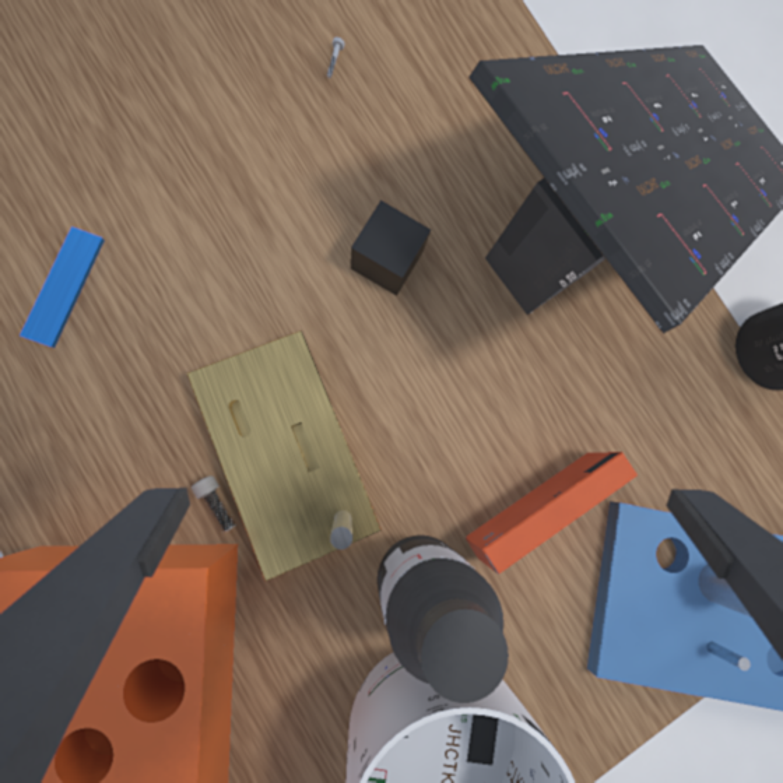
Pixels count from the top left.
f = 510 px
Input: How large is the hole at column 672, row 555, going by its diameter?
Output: 1.9 centimetres
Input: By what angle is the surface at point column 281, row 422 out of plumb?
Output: 90 degrees
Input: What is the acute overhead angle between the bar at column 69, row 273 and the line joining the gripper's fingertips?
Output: 71 degrees
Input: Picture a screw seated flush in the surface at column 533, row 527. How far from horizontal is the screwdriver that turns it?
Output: 89 degrees
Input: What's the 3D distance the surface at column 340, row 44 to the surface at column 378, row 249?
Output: 14.5 centimetres
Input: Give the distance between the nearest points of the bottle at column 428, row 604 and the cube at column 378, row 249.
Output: 13.6 centimetres
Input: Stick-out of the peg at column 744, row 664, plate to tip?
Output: 2.3 centimetres
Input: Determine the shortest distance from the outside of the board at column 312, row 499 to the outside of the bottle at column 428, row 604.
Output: 1.2 centimetres
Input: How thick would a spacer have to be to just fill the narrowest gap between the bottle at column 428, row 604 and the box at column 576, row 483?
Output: 0.9 centimetres
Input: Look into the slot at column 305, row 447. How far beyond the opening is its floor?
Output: 0.9 centimetres
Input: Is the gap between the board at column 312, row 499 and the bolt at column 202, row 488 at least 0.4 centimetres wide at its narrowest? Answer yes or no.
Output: yes
